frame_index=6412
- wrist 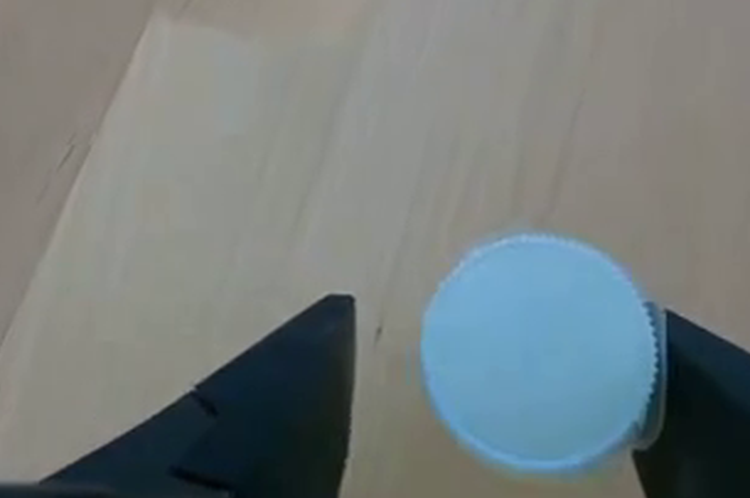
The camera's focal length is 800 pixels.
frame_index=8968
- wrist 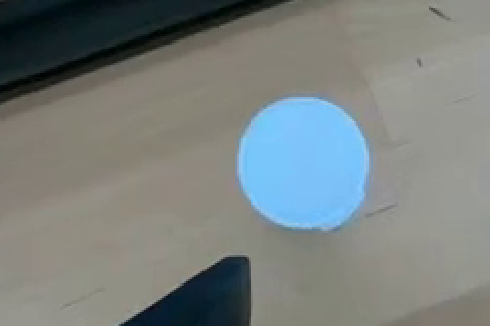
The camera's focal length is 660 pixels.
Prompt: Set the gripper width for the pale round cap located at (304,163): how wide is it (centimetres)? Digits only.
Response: 2.6

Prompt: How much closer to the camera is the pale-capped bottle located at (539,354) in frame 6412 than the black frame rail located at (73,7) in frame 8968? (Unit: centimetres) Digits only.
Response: 9.4

